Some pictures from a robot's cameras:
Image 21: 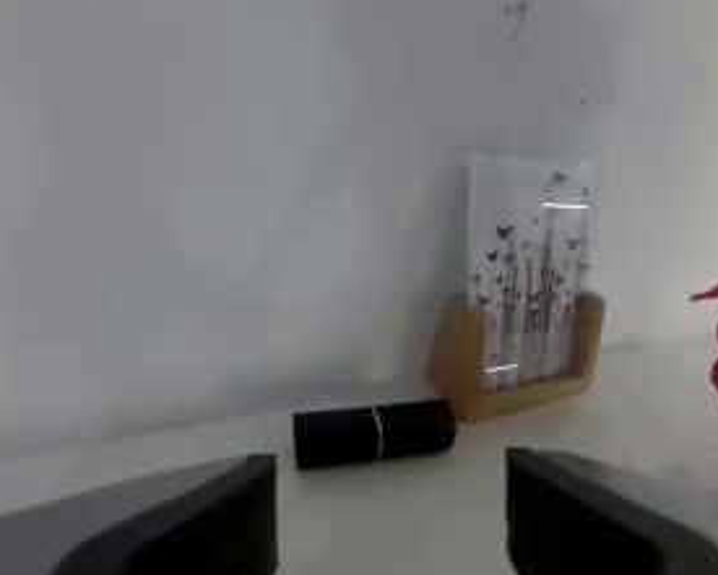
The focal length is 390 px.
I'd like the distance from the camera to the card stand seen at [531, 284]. Approximately 8.0in.
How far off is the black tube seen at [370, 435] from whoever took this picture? Around 6.4in.
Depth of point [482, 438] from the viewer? The depth is 7.3in.
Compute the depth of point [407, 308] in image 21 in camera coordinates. Looks like 8.0in.
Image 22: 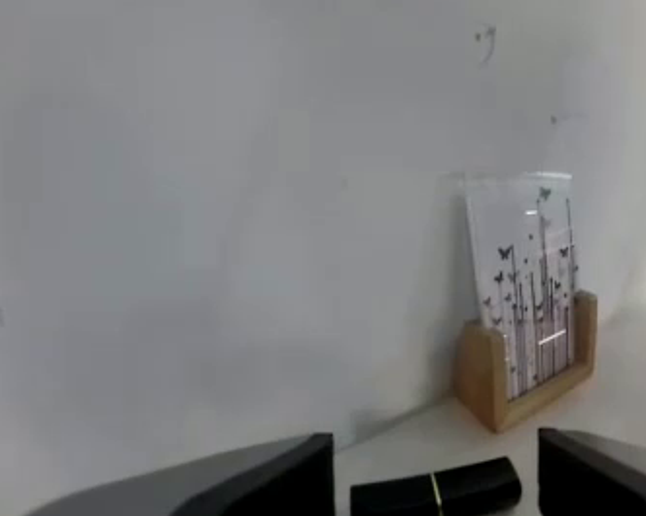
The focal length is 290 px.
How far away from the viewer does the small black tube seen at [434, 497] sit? It's roughly 3.5in from the lens.
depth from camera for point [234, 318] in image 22 I'd say 4.9in.
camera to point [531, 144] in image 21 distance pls Estimated at 7.5in.
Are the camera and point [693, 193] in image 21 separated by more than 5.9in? yes
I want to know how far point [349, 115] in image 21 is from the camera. I'd estimate 6.3in.
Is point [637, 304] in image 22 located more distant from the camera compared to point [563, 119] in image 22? yes
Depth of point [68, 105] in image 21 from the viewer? Point [68, 105] in image 21 sits about 5.0in away.
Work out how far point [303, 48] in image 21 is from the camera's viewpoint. It's about 5.7in away.
